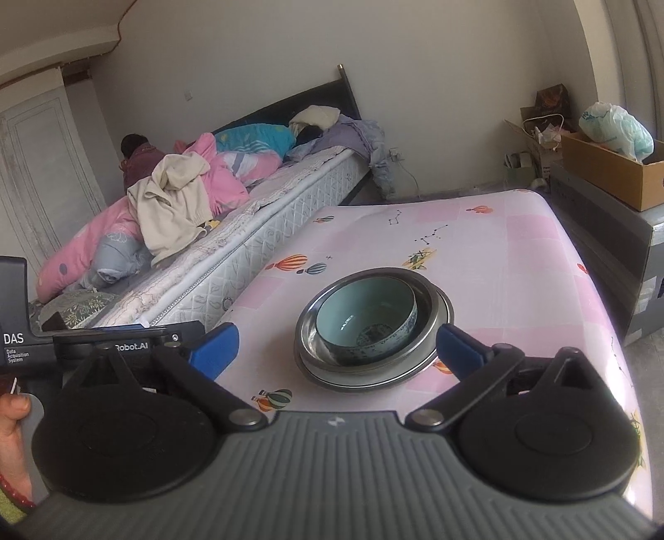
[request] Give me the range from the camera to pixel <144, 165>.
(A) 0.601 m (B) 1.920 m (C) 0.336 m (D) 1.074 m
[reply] (B)
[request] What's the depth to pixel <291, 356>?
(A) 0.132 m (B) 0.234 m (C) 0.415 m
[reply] (C)
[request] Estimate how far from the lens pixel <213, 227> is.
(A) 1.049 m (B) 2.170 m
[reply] (A)
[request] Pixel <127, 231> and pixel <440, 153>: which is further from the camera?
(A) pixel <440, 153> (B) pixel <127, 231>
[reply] (A)
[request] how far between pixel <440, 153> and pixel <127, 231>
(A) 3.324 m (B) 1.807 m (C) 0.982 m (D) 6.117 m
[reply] (B)
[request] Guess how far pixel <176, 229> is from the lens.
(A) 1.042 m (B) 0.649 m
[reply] (A)
